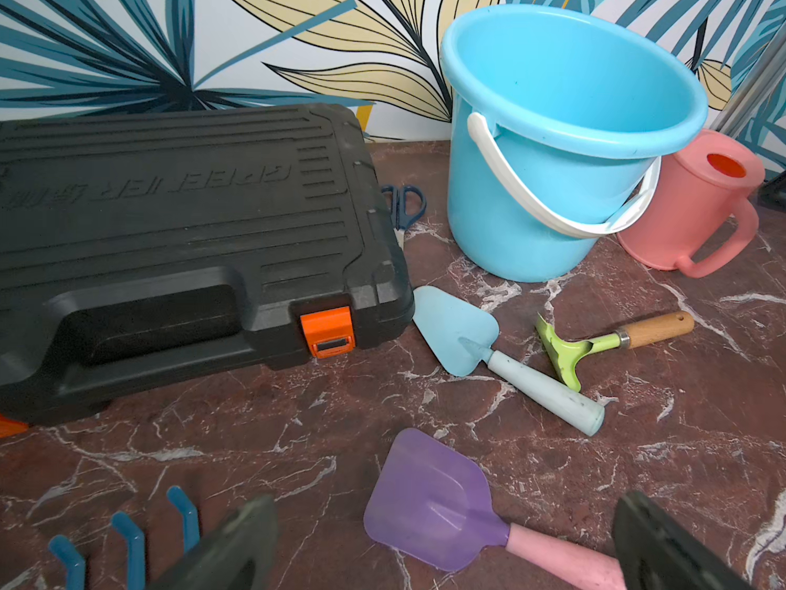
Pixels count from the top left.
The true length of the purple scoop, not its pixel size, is 10 centimeters.
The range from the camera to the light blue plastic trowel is 35 centimeters.
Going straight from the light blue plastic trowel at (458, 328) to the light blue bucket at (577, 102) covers 27 centimeters.
